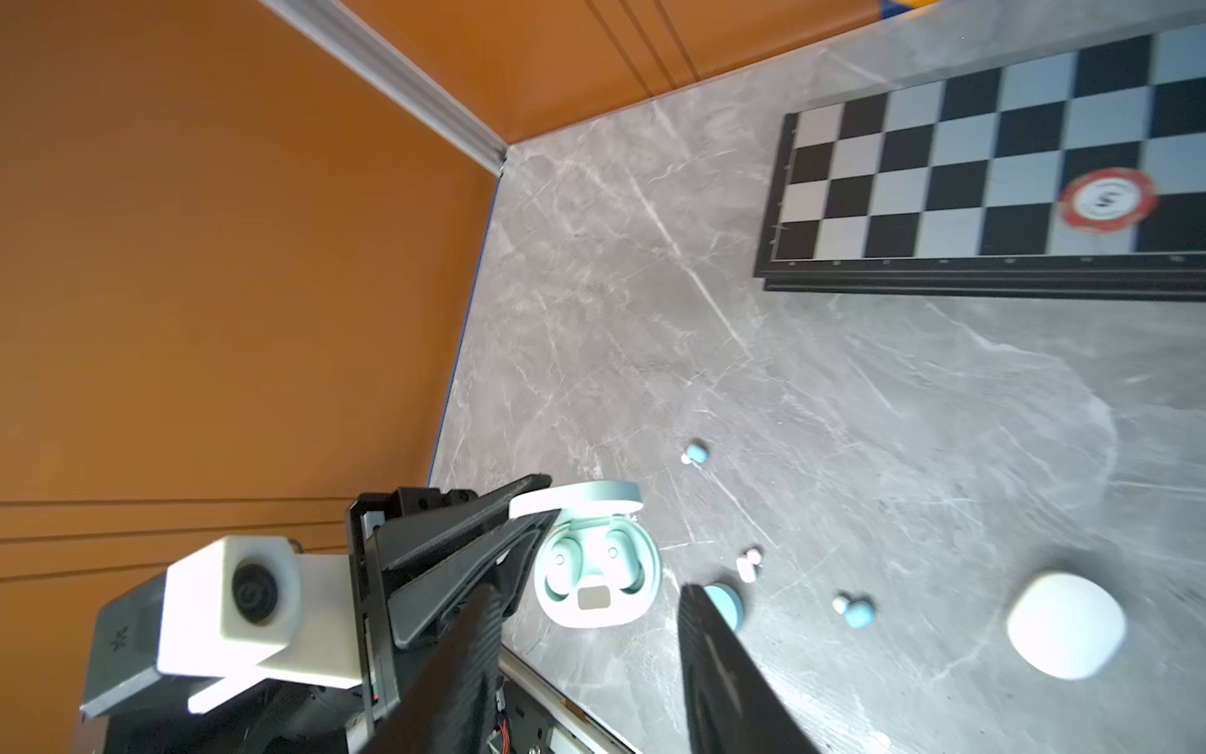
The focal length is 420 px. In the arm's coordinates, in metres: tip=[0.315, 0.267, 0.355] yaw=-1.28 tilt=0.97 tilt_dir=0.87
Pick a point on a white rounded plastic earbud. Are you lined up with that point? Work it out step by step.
White rounded plastic earbud: pixel (622, 569)
Spot straight below the gripper: (839, 526)
Gap right in the picture ~ -0.042 m
Gap up in the picture ~ -0.005 m
Picture right, in the arm's axes = (cos(yaw), sin(yaw)) = (cos(-1.28), sin(-1.28)) = (0.287, -0.958)
Picture up, in the arm's axes = (-sin(yaw), cos(yaw)) = (0.958, 0.287)
Move = gap right * picture right + gap up * picture up = -0.042 * (0.287, -0.958) + (-0.005) * (0.958, 0.287) = (-0.017, 0.039) m
Goal = tip + move = (0.315, 0.267) + (-0.017, 0.039) = (0.298, 0.306) m
Length of the move = sqrt((-0.017)**2 + 0.039**2) = 0.043 m
Lined up (within 0.02 m)? 0.043 >= 0.02, so no
